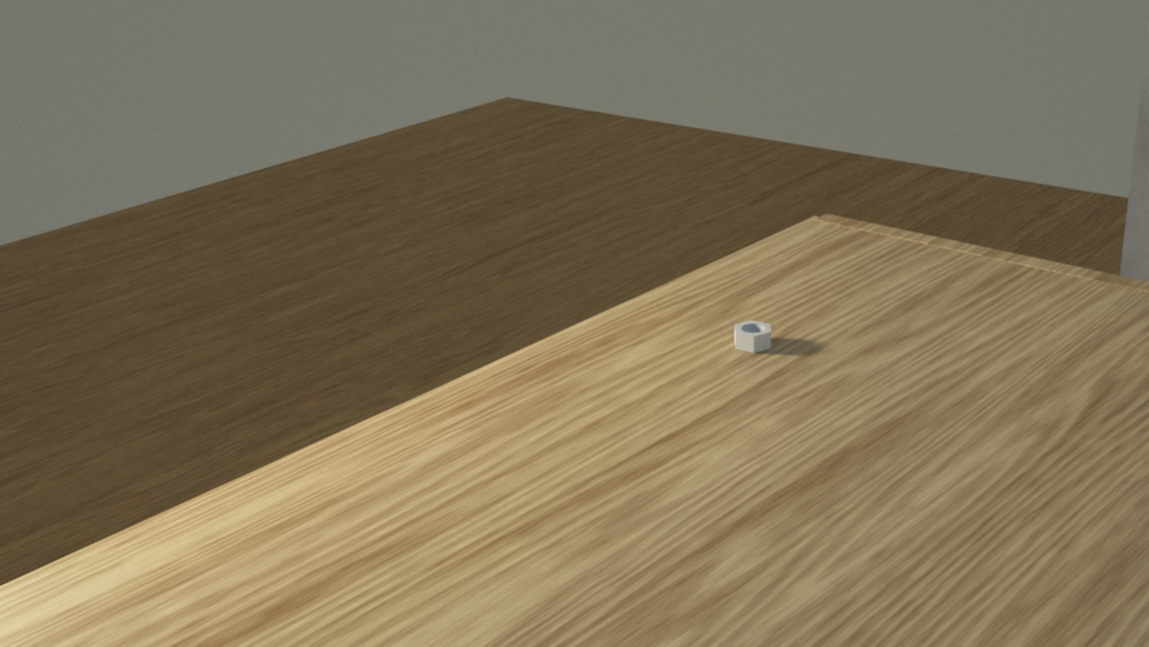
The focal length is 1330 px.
What's the depth to the surface at x=211, y=349 in cm? Just the number.
387
Which is farther out, the surface at x=464, y=316 or the nut at x=753, y=337?
surface at x=464, y=316
How far is the surface at x=693, y=378 to the nut at x=753, y=337 in cm? Just the number.
3
Tell me the distance from the viewpoint to the surface at x=641, y=297. (Unit: cm) Just the number.
53
Between the surface at x=290, y=236 and the surface at x=693, y=378, which is at greater depth?
surface at x=290, y=236
Estimate the camera's range to the surface at x=220, y=392. (Unit: cm) Just the number.
359
